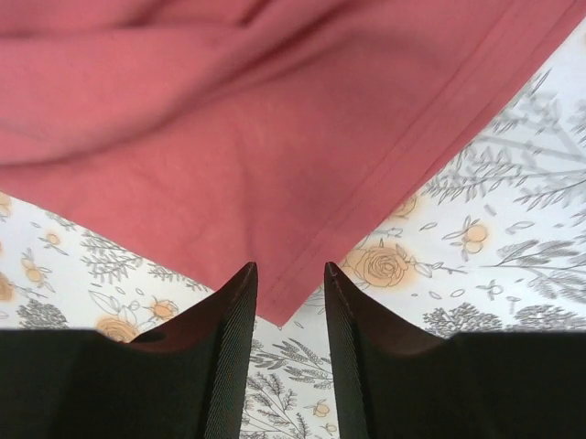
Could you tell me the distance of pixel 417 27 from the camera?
155mm

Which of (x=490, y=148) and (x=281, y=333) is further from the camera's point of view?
(x=281, y=333)

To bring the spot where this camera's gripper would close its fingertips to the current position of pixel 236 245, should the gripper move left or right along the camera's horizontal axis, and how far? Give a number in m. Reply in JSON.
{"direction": "left", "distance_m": 0.032}

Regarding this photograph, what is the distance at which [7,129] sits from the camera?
195 millimetres

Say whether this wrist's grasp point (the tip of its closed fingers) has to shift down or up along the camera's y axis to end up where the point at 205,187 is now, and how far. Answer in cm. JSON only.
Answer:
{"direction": "up", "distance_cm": 4.0}

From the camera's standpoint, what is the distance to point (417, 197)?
18.5 cm

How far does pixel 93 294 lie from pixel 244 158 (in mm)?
162

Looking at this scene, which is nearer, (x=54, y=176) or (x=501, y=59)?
(x=501, y=59)

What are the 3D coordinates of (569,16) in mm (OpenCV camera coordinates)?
(111, -83, 143)

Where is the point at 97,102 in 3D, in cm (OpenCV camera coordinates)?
(-10.0, -6.2, 18.3)

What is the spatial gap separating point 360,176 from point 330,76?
0.051 meters

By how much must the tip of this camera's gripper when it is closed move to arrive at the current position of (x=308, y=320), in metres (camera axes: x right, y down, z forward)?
(0.011, 0.043, 0.081)

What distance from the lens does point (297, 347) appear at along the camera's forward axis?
0.789 ft

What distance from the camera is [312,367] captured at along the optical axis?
0.245 meters

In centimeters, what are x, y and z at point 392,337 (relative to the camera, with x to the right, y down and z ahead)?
(2.0, 2.3, 7.3)

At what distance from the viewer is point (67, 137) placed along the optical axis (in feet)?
0.632

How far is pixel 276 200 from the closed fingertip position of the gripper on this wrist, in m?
0.060

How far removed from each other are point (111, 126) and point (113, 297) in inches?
5.09

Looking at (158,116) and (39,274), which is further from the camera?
(39,274)

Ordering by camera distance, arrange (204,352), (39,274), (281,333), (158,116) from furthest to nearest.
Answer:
(39,274), (281,333), (158,116), (204,352)

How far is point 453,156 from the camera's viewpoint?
17.3 cm

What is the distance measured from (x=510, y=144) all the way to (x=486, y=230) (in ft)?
0.146

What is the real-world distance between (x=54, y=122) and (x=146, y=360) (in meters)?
0.195

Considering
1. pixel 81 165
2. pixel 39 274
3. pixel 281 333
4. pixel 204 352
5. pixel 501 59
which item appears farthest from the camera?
pixel 39 274

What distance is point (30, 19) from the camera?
0.178m

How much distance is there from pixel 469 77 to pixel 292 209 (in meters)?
0.106

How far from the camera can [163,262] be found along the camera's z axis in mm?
226
